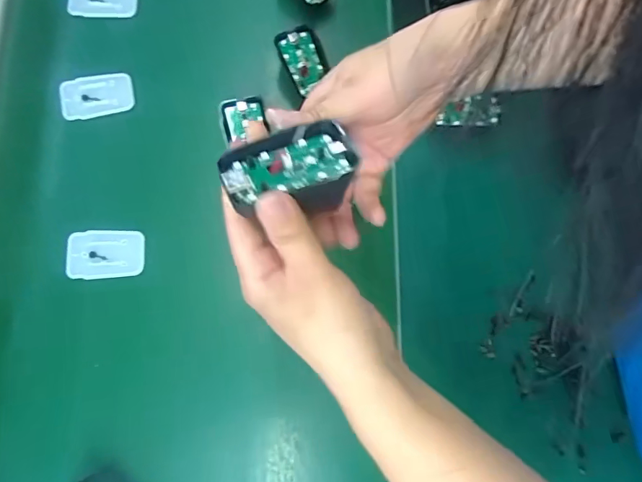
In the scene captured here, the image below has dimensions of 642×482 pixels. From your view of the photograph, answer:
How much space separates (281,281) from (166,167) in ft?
1.679

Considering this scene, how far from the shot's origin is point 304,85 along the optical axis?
449 mm

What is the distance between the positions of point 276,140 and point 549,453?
0.380 meters

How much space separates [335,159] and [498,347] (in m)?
0.282

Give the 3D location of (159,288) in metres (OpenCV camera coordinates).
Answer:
(-0.189, 0.055, 0.523)

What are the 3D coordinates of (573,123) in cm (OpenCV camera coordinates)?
(24.4, -11.4, 43.1)

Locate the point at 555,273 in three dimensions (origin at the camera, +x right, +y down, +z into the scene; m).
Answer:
(0.231, 0.032, 0.440)

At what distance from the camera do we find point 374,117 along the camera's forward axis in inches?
10.20

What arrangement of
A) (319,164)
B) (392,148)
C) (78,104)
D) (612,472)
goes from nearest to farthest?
(319,164) < (392,148) < (612,472) < (78,104)

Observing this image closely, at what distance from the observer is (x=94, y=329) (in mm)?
486

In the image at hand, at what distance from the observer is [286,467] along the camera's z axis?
1.288ft

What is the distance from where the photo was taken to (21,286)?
1.533 ft

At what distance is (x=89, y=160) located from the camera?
1.983 ft

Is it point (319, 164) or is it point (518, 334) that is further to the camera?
point (518, 334)

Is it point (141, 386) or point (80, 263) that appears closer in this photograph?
point (80, 263)

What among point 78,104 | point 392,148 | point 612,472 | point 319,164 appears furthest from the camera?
point 78,104

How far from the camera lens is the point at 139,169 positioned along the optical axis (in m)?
0.666

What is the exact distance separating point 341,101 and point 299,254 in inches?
3.67

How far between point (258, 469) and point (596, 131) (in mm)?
446

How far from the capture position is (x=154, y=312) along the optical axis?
0.508 m

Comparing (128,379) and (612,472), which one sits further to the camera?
(128,379)

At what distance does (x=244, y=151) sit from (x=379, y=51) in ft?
0.331

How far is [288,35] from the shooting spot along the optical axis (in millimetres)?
438
